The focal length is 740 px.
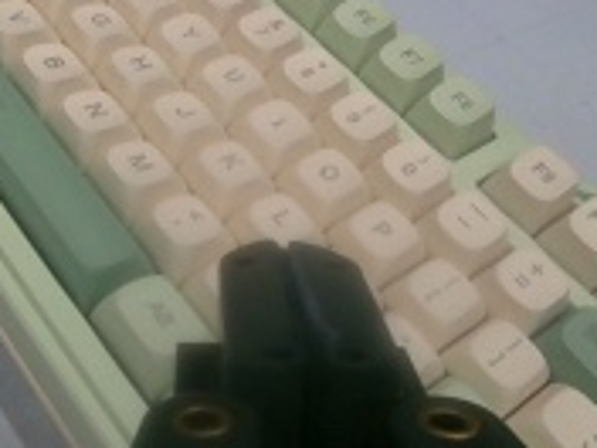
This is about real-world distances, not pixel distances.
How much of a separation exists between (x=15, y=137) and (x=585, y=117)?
0.21 m

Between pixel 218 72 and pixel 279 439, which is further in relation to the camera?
pixel 218 72

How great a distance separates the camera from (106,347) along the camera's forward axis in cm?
14.3

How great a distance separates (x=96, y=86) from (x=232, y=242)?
0.184ft

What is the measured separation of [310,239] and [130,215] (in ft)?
0.13

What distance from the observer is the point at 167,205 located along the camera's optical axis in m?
0.16

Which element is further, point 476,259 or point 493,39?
point 493,39

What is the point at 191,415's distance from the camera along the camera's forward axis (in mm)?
71

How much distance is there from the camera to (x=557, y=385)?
157 mm

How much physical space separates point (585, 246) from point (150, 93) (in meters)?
0.11

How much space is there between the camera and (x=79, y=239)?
14.8 cm

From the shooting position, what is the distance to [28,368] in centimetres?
14.7

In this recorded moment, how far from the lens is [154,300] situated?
0.469 feet

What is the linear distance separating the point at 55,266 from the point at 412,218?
3.26 inches

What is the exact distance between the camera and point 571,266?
0.598 feet

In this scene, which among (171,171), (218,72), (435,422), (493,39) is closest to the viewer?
(435,422)

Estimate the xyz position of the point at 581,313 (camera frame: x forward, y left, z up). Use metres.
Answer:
(0.165, -0.061, -0.020)

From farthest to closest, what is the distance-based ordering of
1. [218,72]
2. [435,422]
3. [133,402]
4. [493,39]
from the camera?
[493,39], [218,72], [133,402], [435,422]

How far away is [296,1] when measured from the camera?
0.22m

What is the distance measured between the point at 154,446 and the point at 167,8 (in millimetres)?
160

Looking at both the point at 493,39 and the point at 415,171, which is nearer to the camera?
the point at 415,171

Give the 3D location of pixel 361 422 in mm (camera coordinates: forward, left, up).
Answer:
(77, -6, -21)

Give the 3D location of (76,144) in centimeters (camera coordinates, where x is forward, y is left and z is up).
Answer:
(16.8, 5.1, 1.8)
